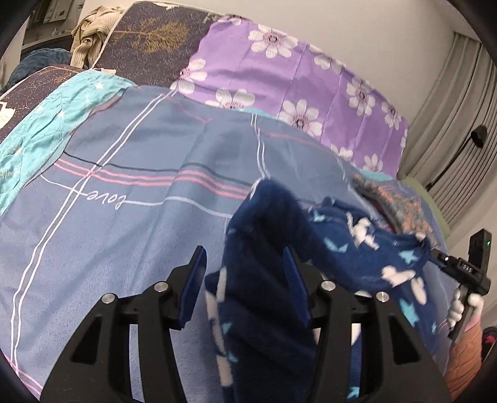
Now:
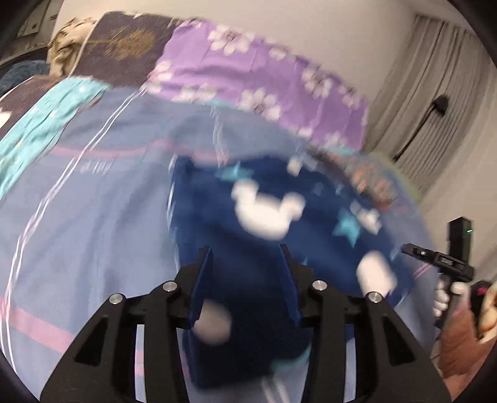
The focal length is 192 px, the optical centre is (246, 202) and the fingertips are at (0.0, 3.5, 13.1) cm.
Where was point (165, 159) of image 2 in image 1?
[199, 196]
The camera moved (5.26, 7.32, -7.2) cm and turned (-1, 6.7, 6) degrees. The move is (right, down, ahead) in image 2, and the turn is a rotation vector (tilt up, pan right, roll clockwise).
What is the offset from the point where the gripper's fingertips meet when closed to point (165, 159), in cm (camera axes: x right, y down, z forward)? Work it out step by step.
Same point in image 1: (199, 196)
Lens distortion: too large to triangulate
Estimated depth ≈ 30.8 cm
Right of the camera ≈ -14.3 cm
Down from the camera ≈ -7.5 cm
Offset = (right, down, depth) − fingertips = (-14.3, -7.5, 30.8) − (0.0, 3.5, 13.1) = (-14.3, -11.0, 17.7) cm
Would closing now pinch that exact spot? no
